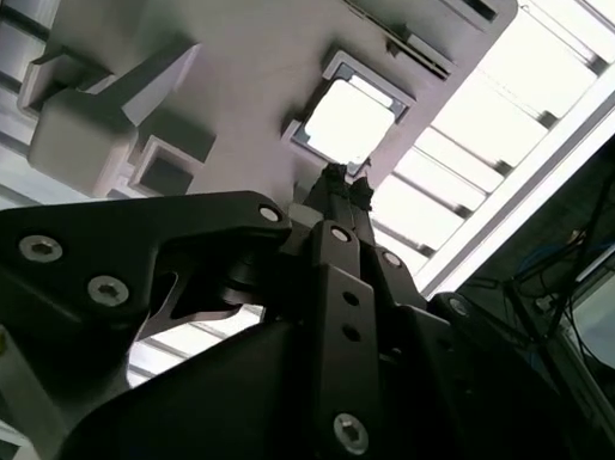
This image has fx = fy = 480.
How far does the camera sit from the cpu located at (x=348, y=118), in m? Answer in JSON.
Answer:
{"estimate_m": 0.281}
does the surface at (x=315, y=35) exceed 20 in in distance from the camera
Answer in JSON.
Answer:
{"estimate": false}
